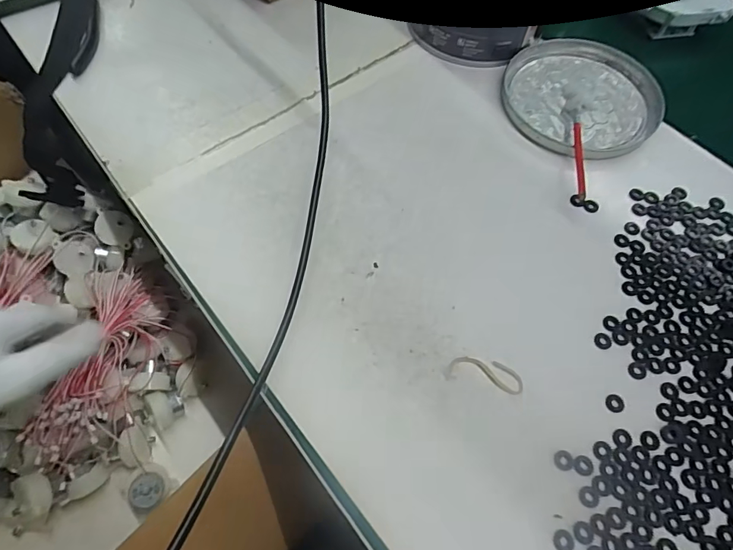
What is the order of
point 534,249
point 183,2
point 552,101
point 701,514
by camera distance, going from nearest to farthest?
point 701,514
point 534,249
point 552,101
point 183,2

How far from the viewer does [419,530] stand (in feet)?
0.790

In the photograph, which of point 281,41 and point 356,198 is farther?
point 281,41

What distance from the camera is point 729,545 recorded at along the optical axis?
23.9 centimetres

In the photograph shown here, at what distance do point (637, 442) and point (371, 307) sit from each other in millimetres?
176

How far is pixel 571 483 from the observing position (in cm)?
25.2

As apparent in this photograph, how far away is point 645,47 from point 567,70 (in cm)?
14.0

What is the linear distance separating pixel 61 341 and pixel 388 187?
0.248 metres

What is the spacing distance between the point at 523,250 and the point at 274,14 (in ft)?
1.070

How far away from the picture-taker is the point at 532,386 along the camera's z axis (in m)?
0.273

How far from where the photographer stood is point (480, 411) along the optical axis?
0.266m

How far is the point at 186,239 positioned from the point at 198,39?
217 millimetres

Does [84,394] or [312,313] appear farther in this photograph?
[84,394]

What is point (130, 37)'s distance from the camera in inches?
16.34

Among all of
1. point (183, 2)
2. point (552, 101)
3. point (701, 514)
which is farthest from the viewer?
point (183, 2)

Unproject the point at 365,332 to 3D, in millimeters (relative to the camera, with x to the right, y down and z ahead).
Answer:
(-1, 37, 288)

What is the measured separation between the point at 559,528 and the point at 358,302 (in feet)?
0.557

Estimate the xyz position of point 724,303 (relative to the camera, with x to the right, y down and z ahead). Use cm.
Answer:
(23.9, 1.9, 30.1)

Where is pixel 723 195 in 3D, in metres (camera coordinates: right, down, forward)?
(0.269, -0.060, 0.339)

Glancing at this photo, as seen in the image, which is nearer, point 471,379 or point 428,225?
point 471,379

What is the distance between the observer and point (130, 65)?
401 mm

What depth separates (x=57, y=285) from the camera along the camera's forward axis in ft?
1.342

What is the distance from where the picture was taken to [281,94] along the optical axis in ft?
1.259
